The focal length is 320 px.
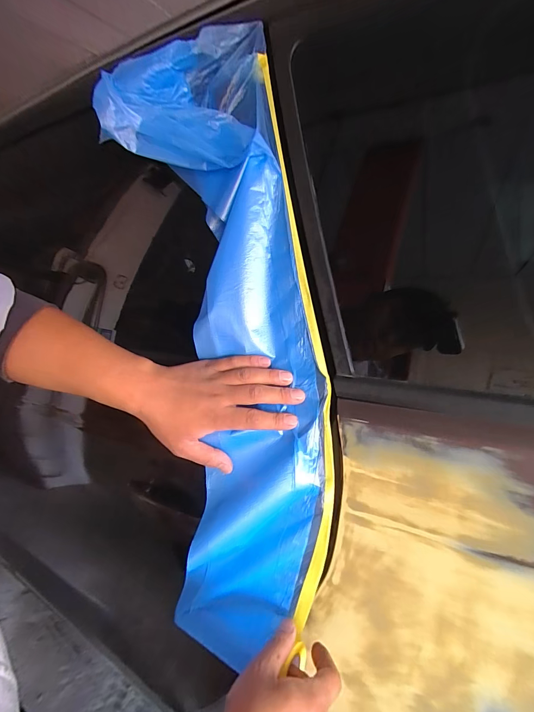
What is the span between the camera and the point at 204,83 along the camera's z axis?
42.4 centimetres

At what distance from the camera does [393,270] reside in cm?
115.9

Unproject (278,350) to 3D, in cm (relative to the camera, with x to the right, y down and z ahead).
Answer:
(1.4, -0.7, 39.0)

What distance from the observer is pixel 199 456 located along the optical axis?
14.20 inches

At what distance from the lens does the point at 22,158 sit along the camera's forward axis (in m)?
1.077

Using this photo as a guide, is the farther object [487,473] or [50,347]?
[50,347]

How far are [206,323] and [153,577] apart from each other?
996mm

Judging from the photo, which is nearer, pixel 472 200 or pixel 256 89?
pixel 256 89

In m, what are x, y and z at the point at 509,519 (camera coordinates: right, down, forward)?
(0.214, 0.145, 0.283)

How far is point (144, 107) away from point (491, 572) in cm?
60.5

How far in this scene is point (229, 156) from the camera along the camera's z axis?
0.371 m

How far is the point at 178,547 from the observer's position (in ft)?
3.525

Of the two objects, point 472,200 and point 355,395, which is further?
point 472,200

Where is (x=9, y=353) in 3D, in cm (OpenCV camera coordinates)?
(-27.3, -0.3, 34.1)

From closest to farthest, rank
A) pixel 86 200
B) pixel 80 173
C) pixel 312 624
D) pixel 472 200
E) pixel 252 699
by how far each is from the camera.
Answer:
pixel 252 699 → pixel 312 624 → pixel 472 200 → pixel 80 173 → pixel 86 200

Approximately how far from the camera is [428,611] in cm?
31.2

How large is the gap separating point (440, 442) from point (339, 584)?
0.653 ft

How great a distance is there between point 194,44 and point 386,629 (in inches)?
27.84

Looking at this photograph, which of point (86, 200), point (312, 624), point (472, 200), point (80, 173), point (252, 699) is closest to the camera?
point (252, 699)

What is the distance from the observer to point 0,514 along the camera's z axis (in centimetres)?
113.8

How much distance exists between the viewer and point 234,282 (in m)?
0.379

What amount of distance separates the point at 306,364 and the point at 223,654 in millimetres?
355

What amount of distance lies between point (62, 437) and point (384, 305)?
1.034m
